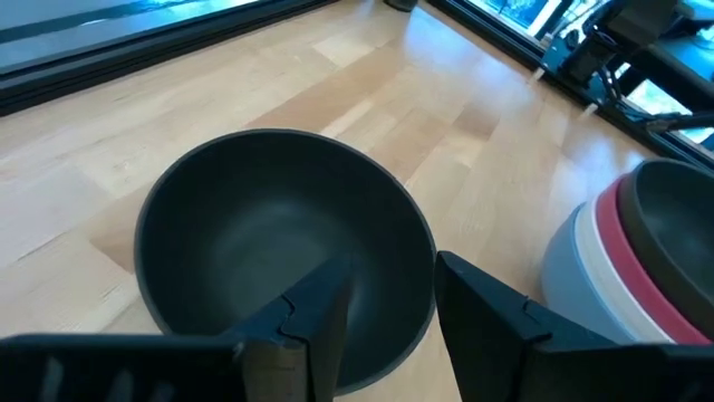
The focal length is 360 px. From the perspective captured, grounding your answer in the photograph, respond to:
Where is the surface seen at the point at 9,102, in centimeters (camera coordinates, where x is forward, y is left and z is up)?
(24.7, 24.2, 7.1)

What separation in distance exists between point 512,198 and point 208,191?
0.321 meters

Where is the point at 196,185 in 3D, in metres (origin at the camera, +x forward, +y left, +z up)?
(0.196, 0.089, 0.010)

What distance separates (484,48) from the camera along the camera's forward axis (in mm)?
636

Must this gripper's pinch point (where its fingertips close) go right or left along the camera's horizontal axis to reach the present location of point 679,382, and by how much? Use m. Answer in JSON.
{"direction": "right", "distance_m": 0.022}

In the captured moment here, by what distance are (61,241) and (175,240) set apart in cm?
8.9

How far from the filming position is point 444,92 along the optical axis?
48.8 cm

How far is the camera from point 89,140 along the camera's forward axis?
0.258 meters

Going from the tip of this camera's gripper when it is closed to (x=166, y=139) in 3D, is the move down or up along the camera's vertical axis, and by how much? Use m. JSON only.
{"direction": "up", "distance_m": 0.071}

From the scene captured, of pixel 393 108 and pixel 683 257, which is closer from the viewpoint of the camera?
pixel 683 257

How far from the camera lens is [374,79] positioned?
44.2 centimetres

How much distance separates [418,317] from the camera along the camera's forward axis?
0.640ft

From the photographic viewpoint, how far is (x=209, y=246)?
21.1cm

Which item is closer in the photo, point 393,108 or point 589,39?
point 393,108

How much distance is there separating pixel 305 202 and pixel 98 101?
18.9 cm

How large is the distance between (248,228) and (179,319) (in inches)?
3.16

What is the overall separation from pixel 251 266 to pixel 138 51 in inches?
8.86

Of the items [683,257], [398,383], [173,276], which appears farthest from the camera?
[683,257]

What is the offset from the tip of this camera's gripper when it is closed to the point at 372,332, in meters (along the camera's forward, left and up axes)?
(0.103, 0.003, -0.056)

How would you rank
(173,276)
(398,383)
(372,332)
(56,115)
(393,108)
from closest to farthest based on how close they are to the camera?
(173,276) → (372,332) → (398,383) → (56,115) → (393,108)

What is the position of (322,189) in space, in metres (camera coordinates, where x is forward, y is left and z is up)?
(0.246, 0.025, 0.011)

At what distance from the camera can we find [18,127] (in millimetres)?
245

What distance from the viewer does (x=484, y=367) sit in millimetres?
72

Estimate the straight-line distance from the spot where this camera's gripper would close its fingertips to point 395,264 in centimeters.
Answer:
12.2

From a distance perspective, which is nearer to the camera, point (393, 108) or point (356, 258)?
point (356, 258)

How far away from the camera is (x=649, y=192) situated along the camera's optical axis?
0.299 metres

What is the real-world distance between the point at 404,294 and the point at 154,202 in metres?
0.143
